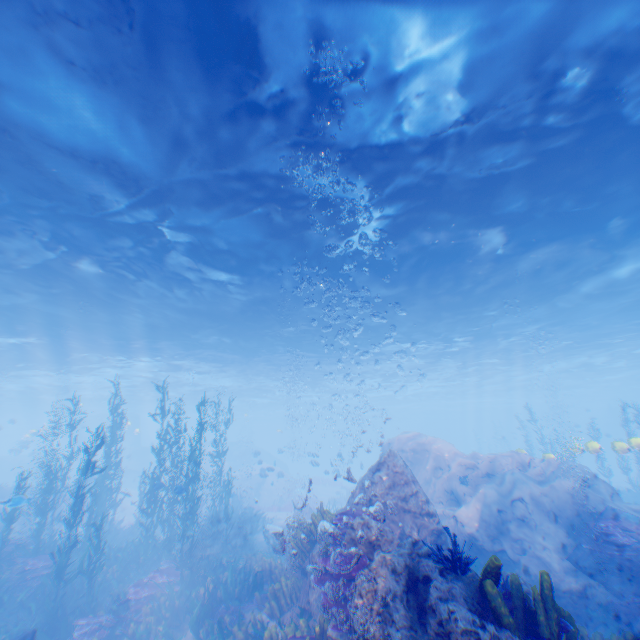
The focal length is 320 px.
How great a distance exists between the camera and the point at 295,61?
6984mm

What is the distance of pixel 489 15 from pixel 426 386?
4456 cm

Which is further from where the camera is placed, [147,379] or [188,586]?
[147,379]

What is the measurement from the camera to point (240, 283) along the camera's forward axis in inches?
628

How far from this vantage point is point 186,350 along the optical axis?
84.2ft

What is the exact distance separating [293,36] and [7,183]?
9.58m

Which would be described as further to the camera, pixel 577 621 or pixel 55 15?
pixel 577 621

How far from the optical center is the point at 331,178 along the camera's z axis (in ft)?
32.9

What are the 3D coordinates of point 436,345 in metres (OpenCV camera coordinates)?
(9.98, 2.19, 27.42)

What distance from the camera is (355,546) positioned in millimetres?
6422

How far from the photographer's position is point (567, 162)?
9.86 meters

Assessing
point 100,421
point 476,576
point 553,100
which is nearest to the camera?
point 476,576

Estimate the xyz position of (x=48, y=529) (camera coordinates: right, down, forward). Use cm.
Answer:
(-1718, 1326, 2025)

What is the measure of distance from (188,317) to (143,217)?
30.1 feet

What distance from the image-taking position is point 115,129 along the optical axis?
8.24 meters

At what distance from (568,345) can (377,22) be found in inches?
1279

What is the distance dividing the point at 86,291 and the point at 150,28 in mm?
13508

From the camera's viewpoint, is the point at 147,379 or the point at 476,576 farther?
the point at 147,379

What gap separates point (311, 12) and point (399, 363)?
29725 millimetres

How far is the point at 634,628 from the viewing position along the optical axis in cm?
827

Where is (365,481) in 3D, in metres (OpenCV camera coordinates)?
(1.44, 5.10, 10.10)

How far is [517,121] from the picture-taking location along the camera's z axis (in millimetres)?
8523

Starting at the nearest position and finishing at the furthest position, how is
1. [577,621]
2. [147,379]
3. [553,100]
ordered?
[553,100] < [577,621] < [147,379]
